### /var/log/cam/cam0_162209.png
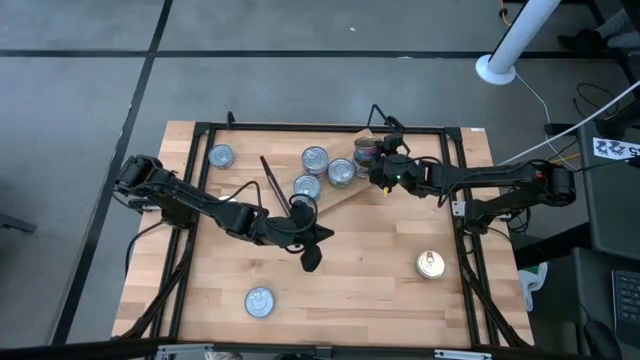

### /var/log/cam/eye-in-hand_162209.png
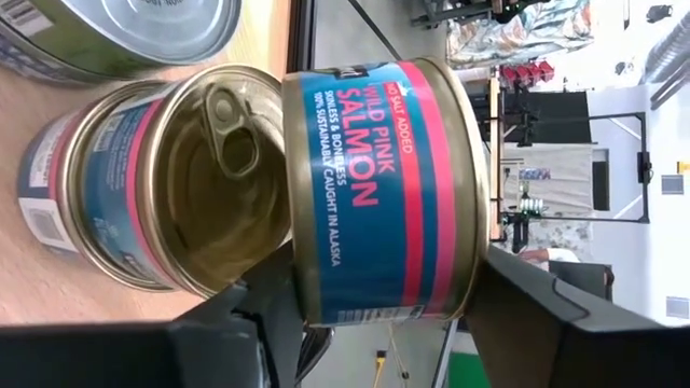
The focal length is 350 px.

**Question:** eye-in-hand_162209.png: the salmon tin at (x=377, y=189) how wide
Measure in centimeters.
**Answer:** 4.5 centimeters

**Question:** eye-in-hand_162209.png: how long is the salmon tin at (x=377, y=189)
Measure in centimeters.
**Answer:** 6.9 centimeters

